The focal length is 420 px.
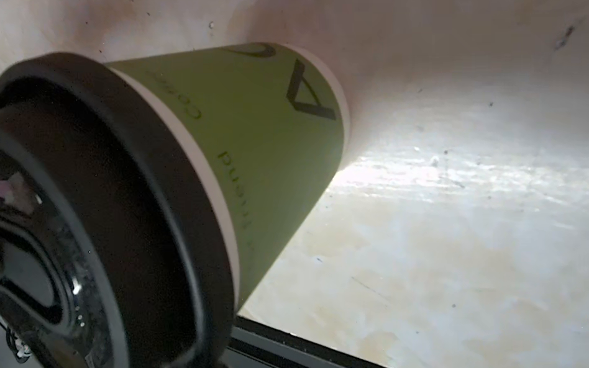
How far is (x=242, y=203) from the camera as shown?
9.2cm

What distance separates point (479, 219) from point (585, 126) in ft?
0.135

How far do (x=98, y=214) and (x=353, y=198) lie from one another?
12.9 cm

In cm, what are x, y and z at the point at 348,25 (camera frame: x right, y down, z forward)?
(1.8, -5.5, 15.9)

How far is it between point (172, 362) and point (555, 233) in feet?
0.423

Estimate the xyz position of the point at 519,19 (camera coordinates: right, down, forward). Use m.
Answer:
(0.063, -0.046, 0.138)

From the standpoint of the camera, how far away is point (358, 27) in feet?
0.518

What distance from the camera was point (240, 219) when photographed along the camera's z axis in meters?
0.091

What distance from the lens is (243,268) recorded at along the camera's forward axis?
92 mm

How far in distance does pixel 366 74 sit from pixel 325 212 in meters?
0.061

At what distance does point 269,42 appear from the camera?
17.1cm

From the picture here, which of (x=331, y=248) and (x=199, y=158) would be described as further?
(x=331, y=248)

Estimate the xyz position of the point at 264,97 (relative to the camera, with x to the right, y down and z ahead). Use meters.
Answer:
(-0.009, -0.023, 0.119)

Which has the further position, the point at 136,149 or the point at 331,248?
the point at 331,248

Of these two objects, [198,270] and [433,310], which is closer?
[198,270]

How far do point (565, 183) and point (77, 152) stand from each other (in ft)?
0.472

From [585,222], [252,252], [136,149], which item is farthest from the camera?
[585,222]

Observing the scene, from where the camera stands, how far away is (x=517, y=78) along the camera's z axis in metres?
0.144

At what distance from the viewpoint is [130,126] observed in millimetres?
74

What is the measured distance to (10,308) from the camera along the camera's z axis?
103mm

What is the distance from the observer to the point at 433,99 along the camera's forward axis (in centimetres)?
15.7

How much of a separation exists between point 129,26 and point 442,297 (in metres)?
0.190

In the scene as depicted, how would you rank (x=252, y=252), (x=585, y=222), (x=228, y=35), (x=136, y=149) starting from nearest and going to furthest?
(x=136, y=149) → (x=252, y=252) → (x=585, y=222) → (x=228, y=35)
